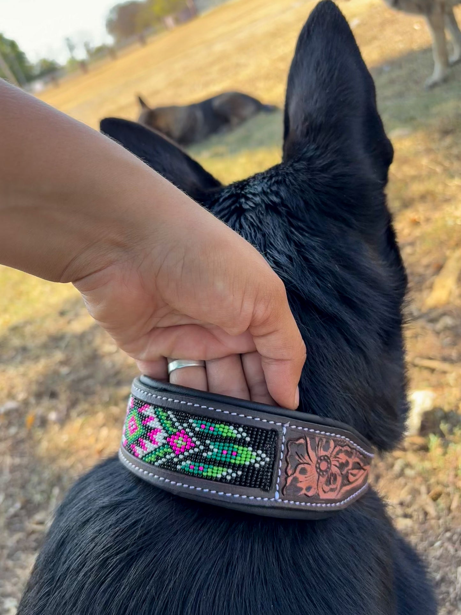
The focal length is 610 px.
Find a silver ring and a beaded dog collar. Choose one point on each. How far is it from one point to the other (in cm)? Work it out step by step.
Silver ring: at (184, 364), depth: about 35.1 cm
Beaded dog collar: at (242, 453), depth: about 29.7 cm
Gap across the image: about 5.0 cm
Depth gap = 35.1 - 29.7 = 5.4 cm
Straight-line distance = sqrt(gap across the image^2 + depth gap^2) = sqrt(5.0^2 + 5.4^2) = 7.4 cm
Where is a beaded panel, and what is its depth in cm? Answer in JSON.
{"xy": [200, 446], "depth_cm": 29.8}
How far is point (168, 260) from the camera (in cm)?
28.3
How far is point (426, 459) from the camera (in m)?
0.507
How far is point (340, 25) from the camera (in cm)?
35.8
